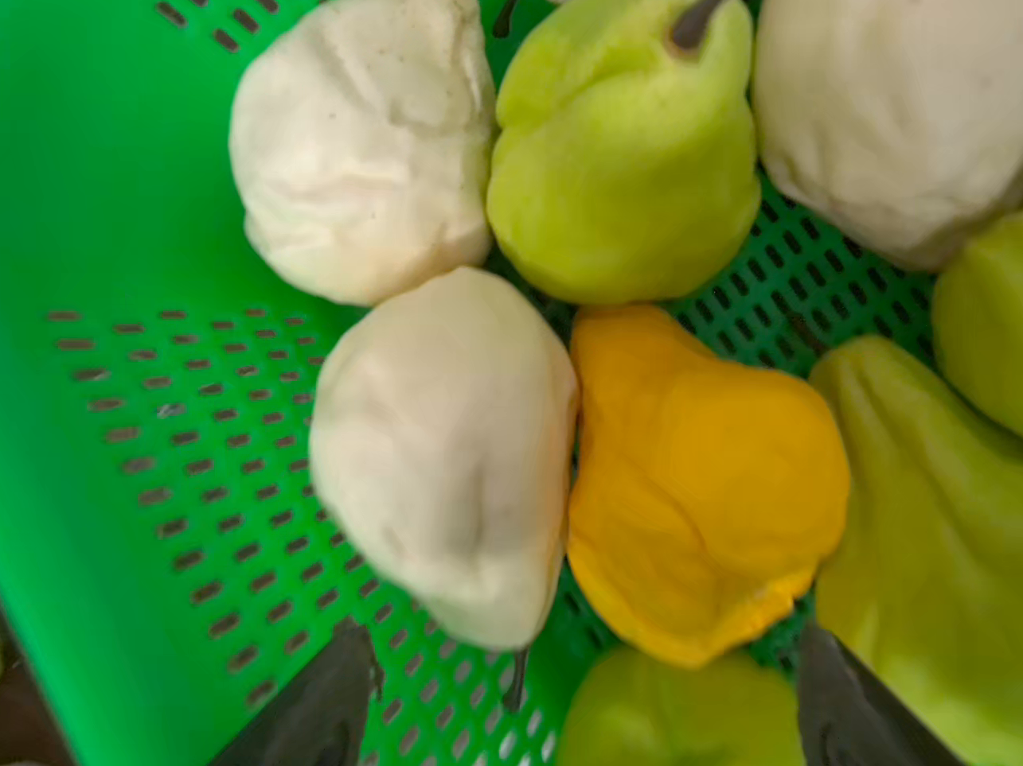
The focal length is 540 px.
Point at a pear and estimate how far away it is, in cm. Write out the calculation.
Location: (625, 188)
Edges: (501, 91), (752, 120)
Size in the image = √((752 - 501)² + (120 - 91)²) = 253 px
Real size ≈ 5.9 cm
Distance = focal length × real size / size in the image = 540 × 5.9 / 253 = 12.6 cm
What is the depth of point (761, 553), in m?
0.11
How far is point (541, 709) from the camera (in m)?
0.16
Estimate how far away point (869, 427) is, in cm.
12.5
